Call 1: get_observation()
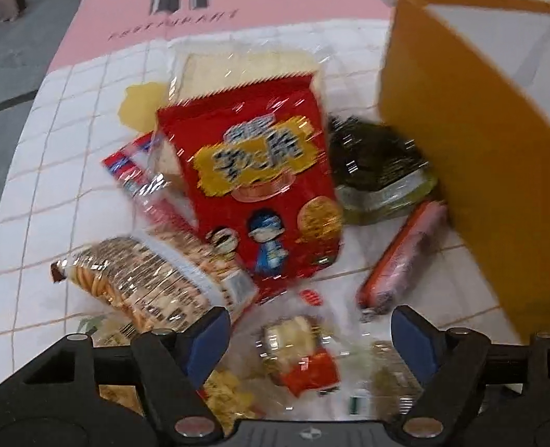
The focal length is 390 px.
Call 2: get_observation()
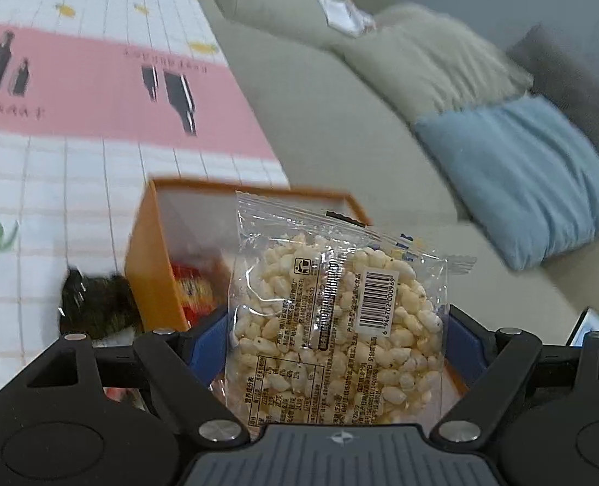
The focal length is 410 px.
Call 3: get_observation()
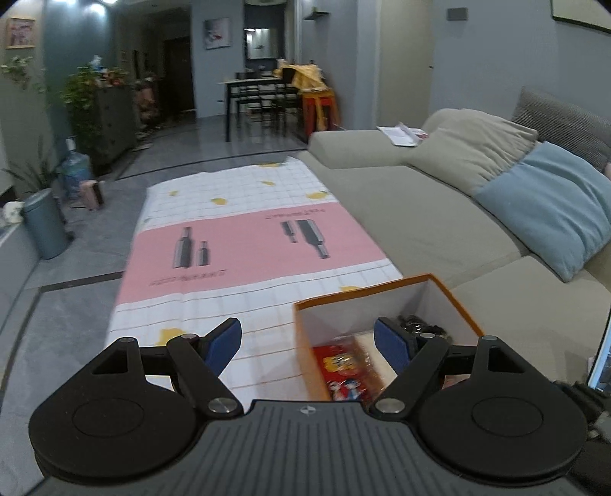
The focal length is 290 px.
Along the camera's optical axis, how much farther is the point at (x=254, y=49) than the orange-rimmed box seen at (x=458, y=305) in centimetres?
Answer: 379.8
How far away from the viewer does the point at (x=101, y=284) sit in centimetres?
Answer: 111.1
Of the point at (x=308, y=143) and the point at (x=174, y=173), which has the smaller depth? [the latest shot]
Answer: point at (x=174, y=173)
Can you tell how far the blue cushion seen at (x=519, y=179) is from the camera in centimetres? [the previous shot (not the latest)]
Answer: 74.5
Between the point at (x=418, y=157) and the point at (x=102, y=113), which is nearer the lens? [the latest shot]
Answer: point at (x=418, y=157)
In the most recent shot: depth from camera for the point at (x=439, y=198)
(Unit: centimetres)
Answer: 84.6
